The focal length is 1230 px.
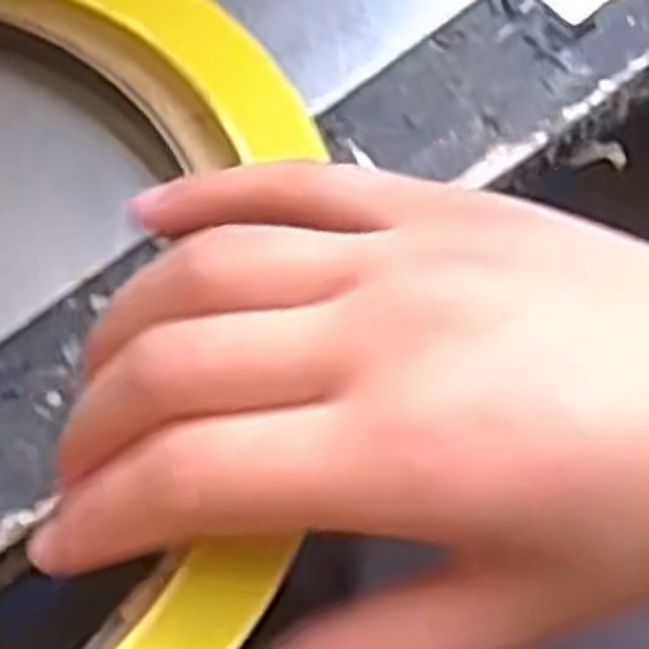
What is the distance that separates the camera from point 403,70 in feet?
1.039

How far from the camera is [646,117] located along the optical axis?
3.808 ft

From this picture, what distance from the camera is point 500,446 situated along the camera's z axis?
211 mm

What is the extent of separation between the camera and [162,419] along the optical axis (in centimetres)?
22.9

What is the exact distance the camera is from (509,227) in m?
0.244

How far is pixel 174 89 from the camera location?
11.58 inches

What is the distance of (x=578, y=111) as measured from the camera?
30.9 centimetres

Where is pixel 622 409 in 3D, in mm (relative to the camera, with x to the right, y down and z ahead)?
(53, 15, 218)

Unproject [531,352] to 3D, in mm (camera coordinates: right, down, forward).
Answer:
(37, 5, 221)

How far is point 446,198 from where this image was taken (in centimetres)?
25.2

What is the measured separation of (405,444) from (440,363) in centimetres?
1.7

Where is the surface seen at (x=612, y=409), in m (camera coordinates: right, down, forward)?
(0.051, 0.015, 0.218)

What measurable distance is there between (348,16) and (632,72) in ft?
0.253

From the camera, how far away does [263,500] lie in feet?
0.711

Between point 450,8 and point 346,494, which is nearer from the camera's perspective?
point 346,494

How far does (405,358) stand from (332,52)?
0.126 meters

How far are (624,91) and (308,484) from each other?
157 mm

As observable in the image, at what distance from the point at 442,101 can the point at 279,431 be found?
0.415 ft
